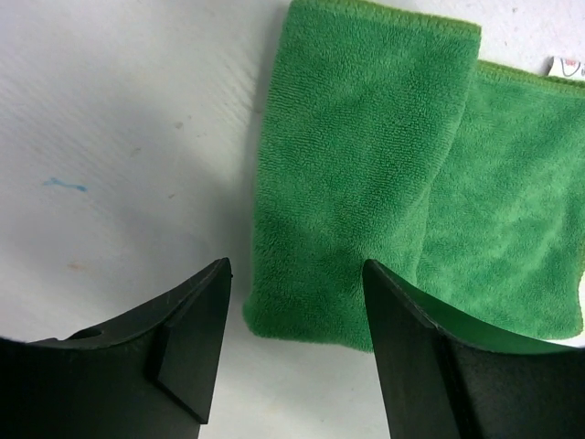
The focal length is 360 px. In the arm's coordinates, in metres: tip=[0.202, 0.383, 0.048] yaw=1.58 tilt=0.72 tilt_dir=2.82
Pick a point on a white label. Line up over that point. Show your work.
White label: at (563, 68)
Going straight down, the gripper lands at: (290, 261)
Offset right in the image ≈ 0.170 m
Offset up in the image ≈ 0.095 m
Image right, in the arm's axes = (cos(yaw), sin(yaw)) = (cos(1.58), sin(1.58)) = (-0.009, 1.000)
Image up, in the arm's axes = (-sin(yaw), cos(yaw)) = (-1.000, -0.009)
Move = offset right × image right + offset up × image up = 0.170 × (-0.009, 1.000) + 0.095 × (-1.000, -0.009) = (-0.097, 0.169) m
New position = tip + move = (0.202, 0.383) + (-0.097, 0.169) = (0.105, 0.552) m
Distance to move = √((-0.097)² + 0.169²) = 0.195 m
Lined up before moving (within 0.02 m)? 0.195 ≥ 0.02, so no
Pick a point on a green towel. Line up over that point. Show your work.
Green towel: at (425, 159)
Going straight down, the gripper lands at: (290, 261)
Offset right in the image ≈ 0.054 m
Offset up in the image ≈ 0.045 m
Image right, in the arm's axes = (cos(yaw), sin(yaw)) = (cos(1.58), sin(1.58)) = (-0.009, 1.000)
Image up, in the arm's axes = (-sin(yaw), cos(yaw)) = (-1.000, -0.009)
Move = offset right × image right + offset up × image up = 0.054 × (-0.009, 1.000) + 0.045 × (-1.000, -0.009) = (-0.045, 0.054) m
New position = tip + move = (0.202, 0.383) + (-0.045, 0.054) = (0.157, 0.437) m
Distance to move = √((-0.045)² + 0.054²) = 0.070 m
Lined up before moving (within 0.02 m)? 0.070 ≥ 0.02, so no
